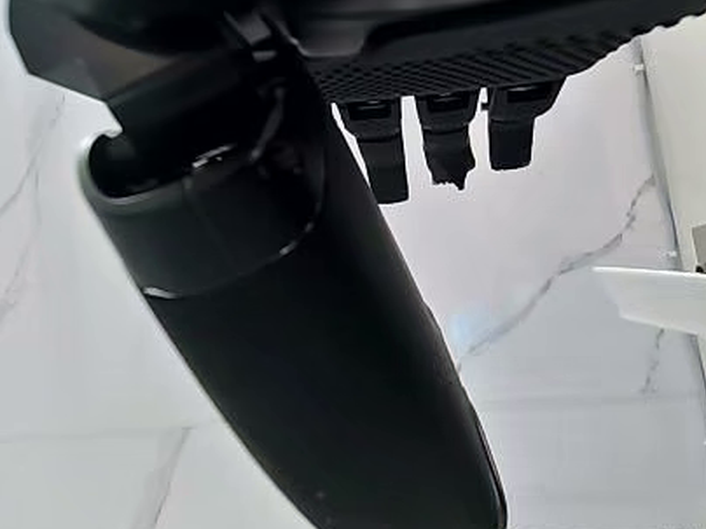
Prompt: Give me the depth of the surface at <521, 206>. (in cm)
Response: Looks like 56.9 cm.

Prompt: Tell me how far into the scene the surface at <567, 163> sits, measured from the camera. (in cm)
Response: Around 55.3 cm.

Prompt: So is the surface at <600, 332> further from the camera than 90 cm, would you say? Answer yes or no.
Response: no

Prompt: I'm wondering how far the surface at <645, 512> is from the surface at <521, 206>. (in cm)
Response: 32.8 cm or so.

